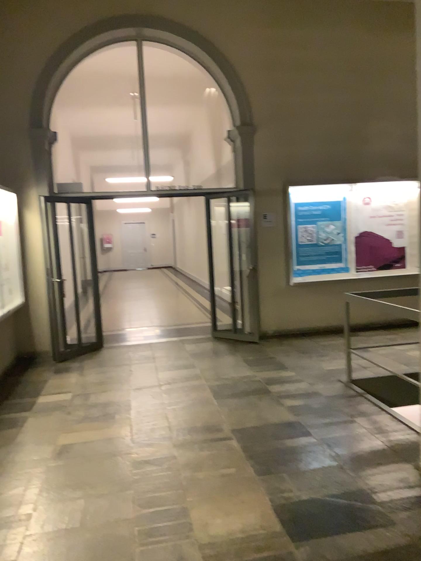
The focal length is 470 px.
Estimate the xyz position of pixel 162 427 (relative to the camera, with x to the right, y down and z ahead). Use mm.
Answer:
(-384, 1242, 3793)

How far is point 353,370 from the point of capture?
192 inches

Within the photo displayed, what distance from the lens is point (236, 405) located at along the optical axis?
4.20 meters

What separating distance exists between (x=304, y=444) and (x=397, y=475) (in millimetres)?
670

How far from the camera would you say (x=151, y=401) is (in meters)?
4.39

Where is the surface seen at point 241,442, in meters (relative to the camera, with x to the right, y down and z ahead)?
(0.23, 1.24, 3.45)

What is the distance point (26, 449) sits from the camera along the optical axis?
11.5 ft

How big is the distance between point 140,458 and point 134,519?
2.30 ft

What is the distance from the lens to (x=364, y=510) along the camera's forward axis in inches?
101

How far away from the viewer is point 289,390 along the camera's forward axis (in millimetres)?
4512

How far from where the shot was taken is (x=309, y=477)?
2.93 metres

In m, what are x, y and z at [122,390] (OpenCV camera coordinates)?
(-0.88, 1.17, 4.74)

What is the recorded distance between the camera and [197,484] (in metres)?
2.91

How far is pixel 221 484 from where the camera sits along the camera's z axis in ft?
9.50
